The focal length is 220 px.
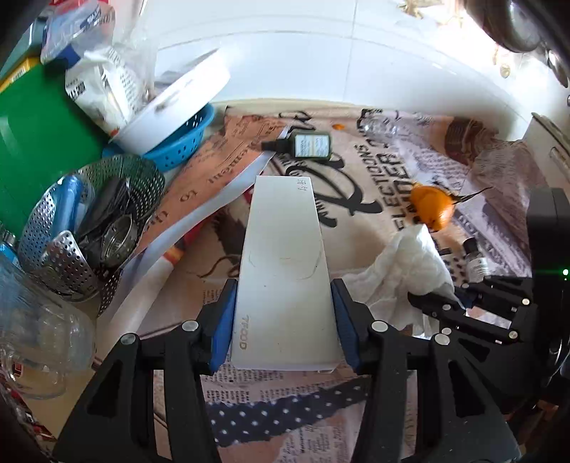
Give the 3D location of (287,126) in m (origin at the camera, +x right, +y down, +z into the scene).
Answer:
(0.004, -0.158, 0.311)

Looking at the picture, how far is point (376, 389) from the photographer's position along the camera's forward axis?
45 millimetres

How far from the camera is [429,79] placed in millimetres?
264

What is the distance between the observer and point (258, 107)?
1.039ft

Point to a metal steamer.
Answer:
[89, 221]

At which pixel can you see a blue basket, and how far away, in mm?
(182, 144), 233 mm

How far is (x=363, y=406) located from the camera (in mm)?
119

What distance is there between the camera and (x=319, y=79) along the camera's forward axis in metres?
0.295

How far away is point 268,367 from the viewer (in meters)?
0.083

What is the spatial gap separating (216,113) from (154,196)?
0.692 ft

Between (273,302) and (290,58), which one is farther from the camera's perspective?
(290,58)

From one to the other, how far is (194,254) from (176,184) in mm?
91

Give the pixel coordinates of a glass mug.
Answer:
(39, 349)

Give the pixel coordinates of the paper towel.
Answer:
(399,274)

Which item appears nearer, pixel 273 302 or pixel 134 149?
pixel 273 302

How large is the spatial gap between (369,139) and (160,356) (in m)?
0.384

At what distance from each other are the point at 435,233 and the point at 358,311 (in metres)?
0.202

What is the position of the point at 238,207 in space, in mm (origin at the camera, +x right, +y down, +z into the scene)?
(-50, -23, 230)

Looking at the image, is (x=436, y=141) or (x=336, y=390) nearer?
(x=336, y=390)

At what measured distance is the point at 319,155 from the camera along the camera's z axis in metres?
0.262

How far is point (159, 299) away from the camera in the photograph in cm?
16.5

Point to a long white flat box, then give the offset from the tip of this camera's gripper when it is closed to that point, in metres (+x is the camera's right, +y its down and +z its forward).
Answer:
(283, 271), offset (0.000, -0.013, -0.016)
